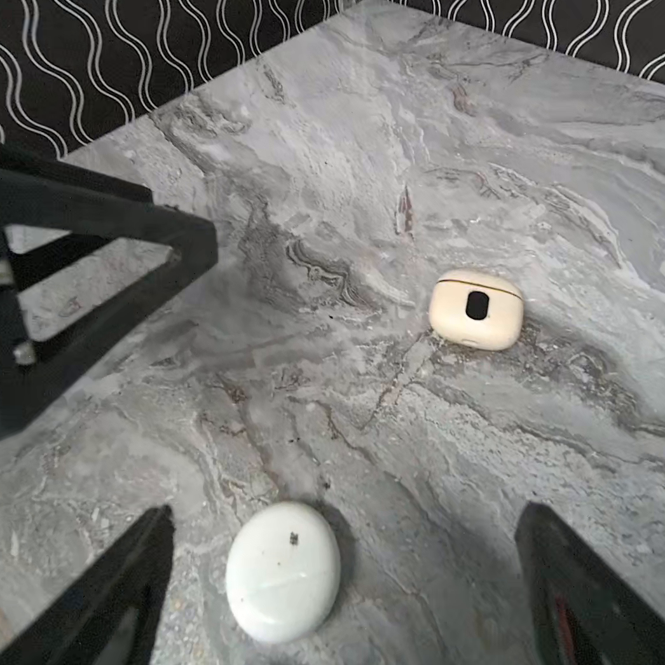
In the end effector frame, the vertical misalignment between the approach axis and the white case at pixel (x=283, y=571) is 90 millimeters down.
The side-to-side move that centers the gripper on the white case at pixel (x=283, y=571) is 24 millimeters to the left.
In the gripper's forward direction, the gap from the tips to the white case at pixel (x=283, y=571) measures 47 millimeters.
